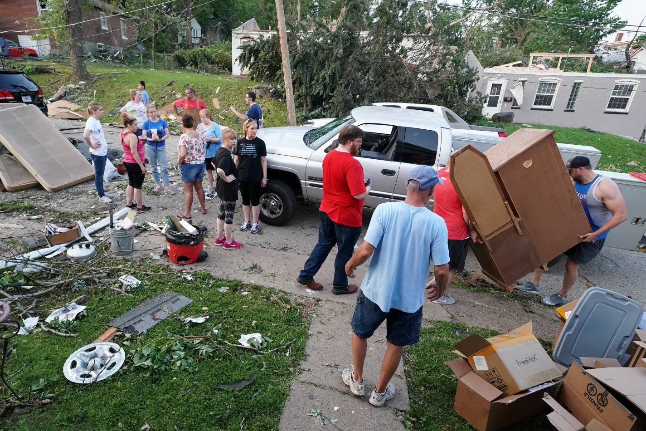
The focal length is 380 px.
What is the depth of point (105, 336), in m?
3.598
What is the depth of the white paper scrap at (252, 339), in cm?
368.6
